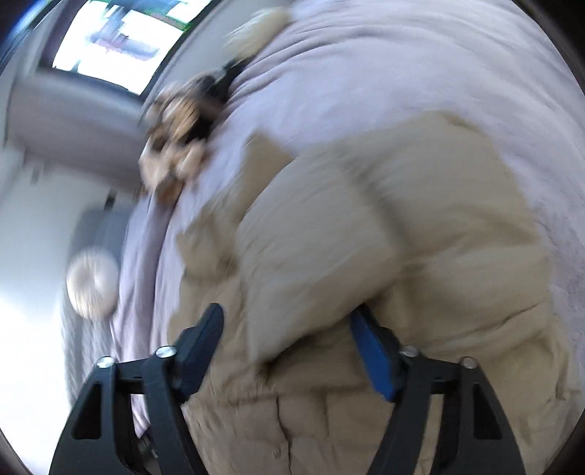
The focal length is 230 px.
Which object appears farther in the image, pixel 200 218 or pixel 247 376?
pixel 200 218

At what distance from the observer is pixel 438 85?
0.493 feet

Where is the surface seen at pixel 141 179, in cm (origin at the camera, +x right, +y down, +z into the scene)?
(-127.5, -61.7, 162.1)

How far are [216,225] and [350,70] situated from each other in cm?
30.5

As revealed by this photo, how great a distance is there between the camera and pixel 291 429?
0.165 meters

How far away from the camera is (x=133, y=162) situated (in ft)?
4.725

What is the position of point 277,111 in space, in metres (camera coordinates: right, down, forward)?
(-0.017, -0.253, 0.359)

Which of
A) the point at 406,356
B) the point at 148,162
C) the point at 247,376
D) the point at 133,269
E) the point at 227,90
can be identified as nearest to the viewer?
the point at 406,356

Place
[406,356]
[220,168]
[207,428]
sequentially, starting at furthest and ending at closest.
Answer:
[220,168] > [207,428] > [406,356]

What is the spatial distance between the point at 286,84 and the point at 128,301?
921 millimetres

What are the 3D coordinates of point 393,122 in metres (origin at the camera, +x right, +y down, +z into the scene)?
(0.110, -0.130, 0.186)

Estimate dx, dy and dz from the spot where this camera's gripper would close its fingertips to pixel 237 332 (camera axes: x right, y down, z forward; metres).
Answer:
(-0.053, 0.052, 0.096)

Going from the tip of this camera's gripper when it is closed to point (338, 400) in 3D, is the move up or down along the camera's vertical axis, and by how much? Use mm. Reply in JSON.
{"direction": "down", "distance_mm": 83}

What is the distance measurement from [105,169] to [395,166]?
2.141 meters

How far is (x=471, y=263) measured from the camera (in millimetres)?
98

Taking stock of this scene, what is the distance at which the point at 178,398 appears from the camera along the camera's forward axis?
60 millimetres

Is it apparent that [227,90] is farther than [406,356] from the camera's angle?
Yes

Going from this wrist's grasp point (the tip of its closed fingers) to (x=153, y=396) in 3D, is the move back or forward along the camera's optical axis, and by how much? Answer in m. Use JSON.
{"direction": "back", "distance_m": 0.078}

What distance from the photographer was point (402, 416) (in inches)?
1.80

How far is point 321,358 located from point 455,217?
0.462ft

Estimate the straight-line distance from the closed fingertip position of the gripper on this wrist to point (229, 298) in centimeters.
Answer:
13.7

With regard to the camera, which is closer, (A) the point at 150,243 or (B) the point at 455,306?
(B) the point at 455,306

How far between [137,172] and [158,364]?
6.709 ft

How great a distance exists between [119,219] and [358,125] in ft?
5.429

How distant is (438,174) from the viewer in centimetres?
11.8

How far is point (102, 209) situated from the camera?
1255mm

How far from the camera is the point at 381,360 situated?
7.4 cm
